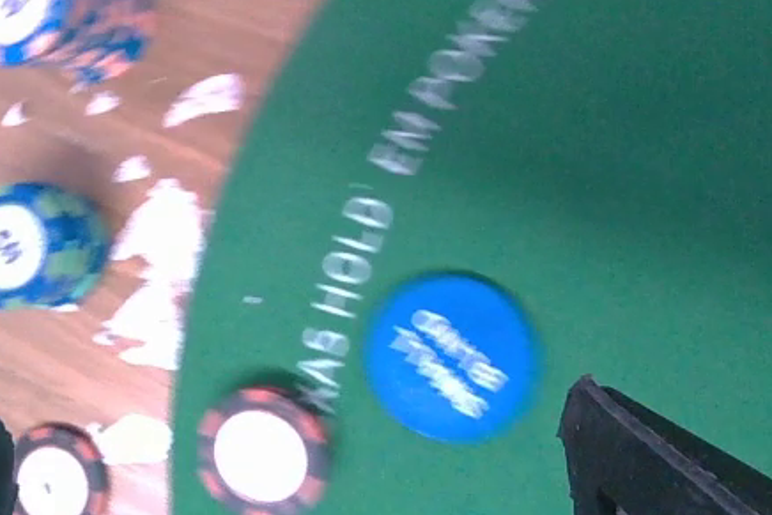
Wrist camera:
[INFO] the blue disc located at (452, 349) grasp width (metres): 0.049
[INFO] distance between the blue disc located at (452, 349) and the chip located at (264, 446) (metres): 0.063
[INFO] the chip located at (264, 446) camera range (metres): 0.208
